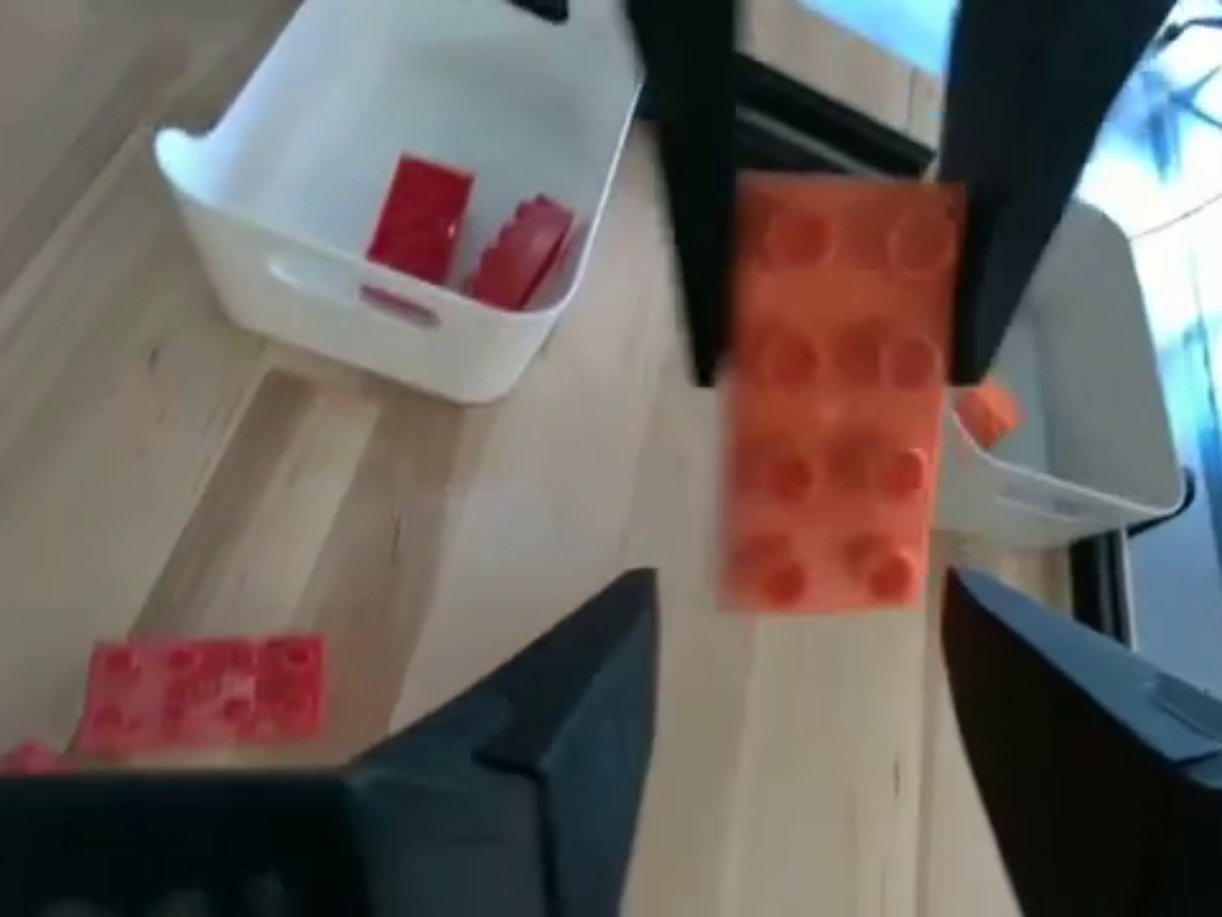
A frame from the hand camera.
### How far should the red block at column 182, row 691 move left/right, up/down and forward/back, in the camera's frame, to reach where the orange block at column 849, row 240 is?
Right: 187 millimeters, up: 102 millimeters, back: 139 millimeters

### Is the red block at column 182, row 691 narrow enough to fit in a gripper that opens to 20 millimeters? Answer yes or no.
No

### Is the orange block at column 849, row 240 narrow enough for the fingers, given they open to 20 millimeters? Answer yes or no.
No

